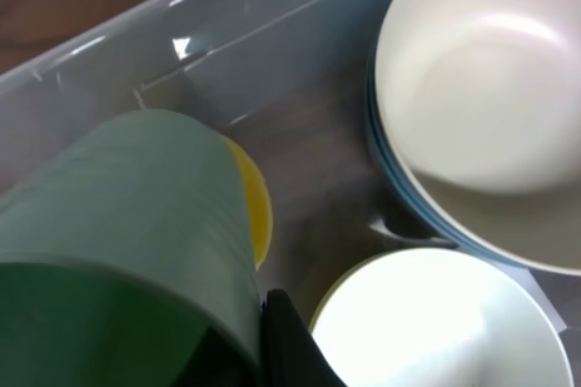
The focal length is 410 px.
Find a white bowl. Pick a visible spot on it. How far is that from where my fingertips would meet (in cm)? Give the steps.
Where the fingertips would meet: at (244, 311), depth ≈ 9.5 cm
White bowl: at (430, 325), depth ≈ 25.2 cm
Ahead = object depth - fingertip depth = 25.2 - 9.5 = 15.7 cm
Right of the fingertips ≈ 11.4 cm
Down from the fingertips ≈ 6.5 cm
Total distance = sqrt(ahead^2 + right^2 + down^2) = sqrt(15.7^2 + 11.4^2 + 6.5^2) = 20.5 cm
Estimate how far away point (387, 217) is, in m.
0.265
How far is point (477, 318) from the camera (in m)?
0.243
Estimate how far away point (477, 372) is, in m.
0.244
